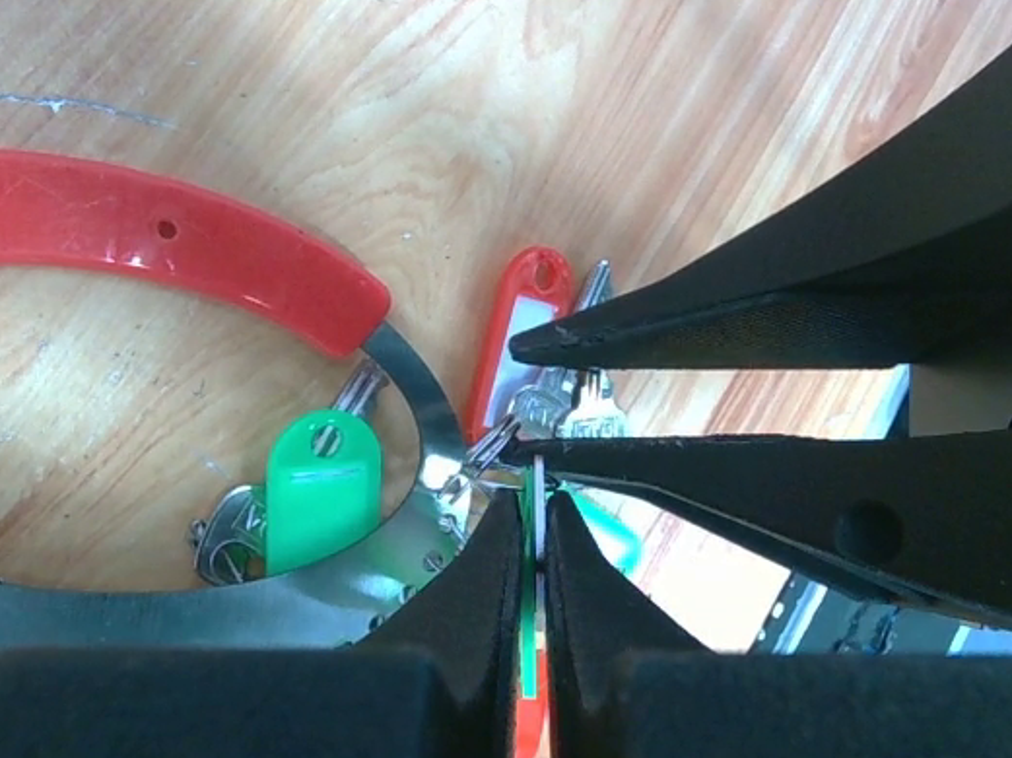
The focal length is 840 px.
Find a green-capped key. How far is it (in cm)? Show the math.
Location: (321, 486)
Edges: (323, 411), (323, 558)
Size in pixels = 558 - 411 = 147 px
Physical size ~ 2.9 cm
Depth = focal length * physical size / size in pixels = 840 * 2.9 / 147 = 16.6 cm
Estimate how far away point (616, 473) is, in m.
0.14
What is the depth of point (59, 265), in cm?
13.3
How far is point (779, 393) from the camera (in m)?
0.25
